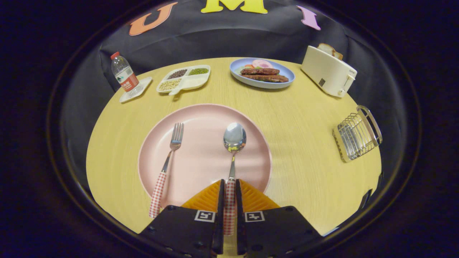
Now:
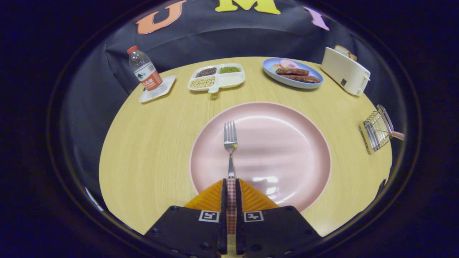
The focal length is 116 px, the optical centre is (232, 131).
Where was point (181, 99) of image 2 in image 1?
[151, 100]
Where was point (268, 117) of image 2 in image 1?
[214, 119]
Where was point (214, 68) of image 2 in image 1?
[185, 70]
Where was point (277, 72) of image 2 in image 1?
[241, 72]
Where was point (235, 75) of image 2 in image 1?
[200, 77]
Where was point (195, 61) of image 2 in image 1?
[175, 62]
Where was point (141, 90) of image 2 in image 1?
[122, 91]
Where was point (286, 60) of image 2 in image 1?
[260, 59]
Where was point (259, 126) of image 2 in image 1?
[204, 127]
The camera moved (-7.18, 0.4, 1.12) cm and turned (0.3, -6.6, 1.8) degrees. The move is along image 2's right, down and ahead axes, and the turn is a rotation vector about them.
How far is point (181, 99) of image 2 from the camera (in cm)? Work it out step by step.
Match in image 1: (151, 100)
Lens distortion: too large to triangulate
Depth ≈ 26.7 cm
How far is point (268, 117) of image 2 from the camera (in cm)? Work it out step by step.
Match in image 1: (214, 119)
Lens distortion: small
With the camera's turn undone = (214, 119) rotated by (-0.3, 6.6, -1.8) degrees = (227, 120)
Shift in x = 227 - 268 = -41 px
Pixels from centre = 227 - 232 = -5 px
Depth = (focal length * move right - pixels from centre * move ahead) / shift = (116 * (-7.18) - (-5) * 1.12) / (-41) = (-832.88 - (-5.6)) / (-41) = -827.28 / (-41) = 20.2 cm
